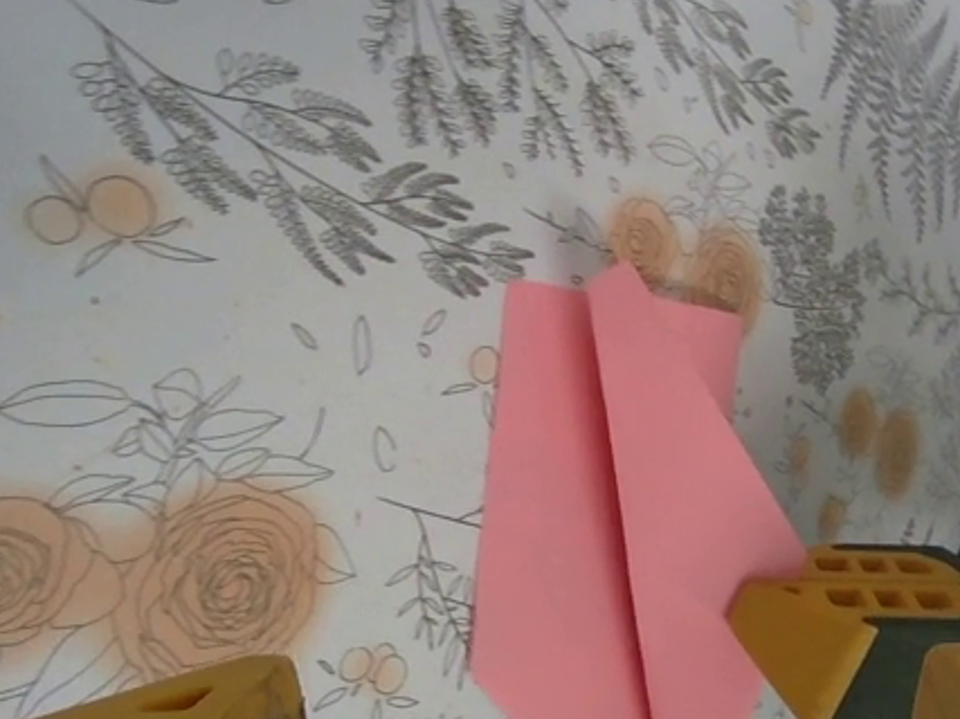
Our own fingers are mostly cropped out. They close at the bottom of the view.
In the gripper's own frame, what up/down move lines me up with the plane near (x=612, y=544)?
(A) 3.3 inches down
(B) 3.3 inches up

A

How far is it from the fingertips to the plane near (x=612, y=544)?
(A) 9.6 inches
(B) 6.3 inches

B

